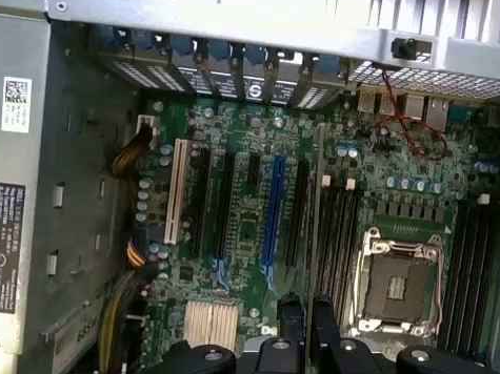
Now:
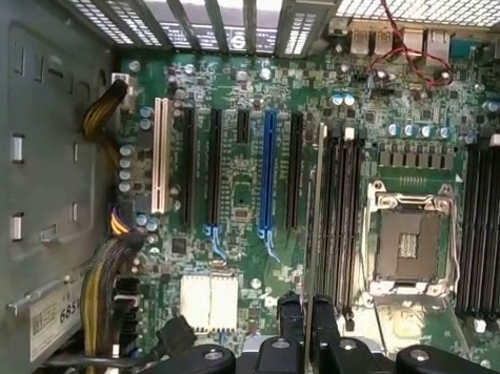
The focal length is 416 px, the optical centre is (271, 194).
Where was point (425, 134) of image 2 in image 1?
[420, 189]
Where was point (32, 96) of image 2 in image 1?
[73, 147]
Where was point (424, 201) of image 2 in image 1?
[414, 248]
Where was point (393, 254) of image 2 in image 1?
[382, 295]
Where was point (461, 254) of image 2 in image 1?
[445, 300]
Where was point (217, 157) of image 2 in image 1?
[228, 195]
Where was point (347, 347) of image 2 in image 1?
on the gripper
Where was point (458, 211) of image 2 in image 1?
[445, 260]
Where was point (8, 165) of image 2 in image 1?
[51, 211]
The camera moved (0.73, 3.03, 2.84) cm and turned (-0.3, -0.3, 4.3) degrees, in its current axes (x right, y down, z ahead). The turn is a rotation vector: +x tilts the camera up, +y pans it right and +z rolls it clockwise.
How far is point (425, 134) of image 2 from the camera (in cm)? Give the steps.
Same point in image 1: (420, 189)
Lens distortion: small
Without the rotation = (420, 189) rotated by (0.3, 0.3, -4.3) degrees = (422, 176)
Disparity in y = 176 − 134 = 42 px
Pixels from centre = 176 − 194 = -18 px
Depth = (focal length × move down − pixels from centre × move ahead) / disparity = (416 × 3.03 − (-18) × 2.84) / 42 = (1260.48 − (-51.12)) / 42 = 1311.6 / 42 = 31.2 cm
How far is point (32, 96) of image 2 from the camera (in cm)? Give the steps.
Same point in image 1: (73, 147)
Lens distortion: small
Without the rotation = (73, 147) rotated by (0.3, 0.3, -4.3) degrees = (73, 160)
Disparity in y = 160 − 96 = 64 px
Pixels from centre = 160 − 194 = -34 px
Depth = (focal length × move down − pixels from centre × move ahead) / disparity = (416 × 3.03 − (-34) × 2.84) / 64 = (1260.48 − (-96.56)) / 64 = 1357.04 / 64 = 21.2 cm
